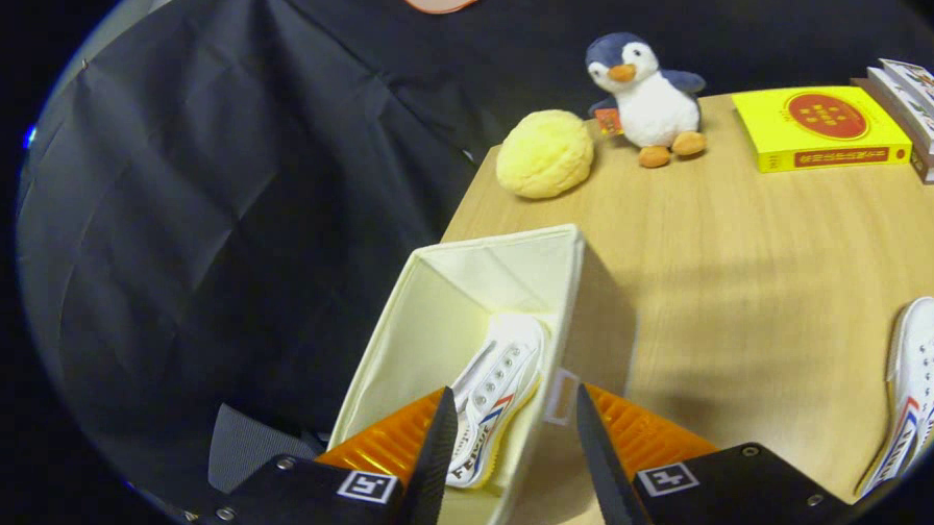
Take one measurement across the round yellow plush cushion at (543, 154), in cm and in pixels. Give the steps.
Actual size ~ 14.4 cm
Opposite edges: (498, 154), (593, 154)
Size in the image = 593 - 498 = 95 px
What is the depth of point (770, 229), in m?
0.301
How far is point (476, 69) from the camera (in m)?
0.771
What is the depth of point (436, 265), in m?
0.333
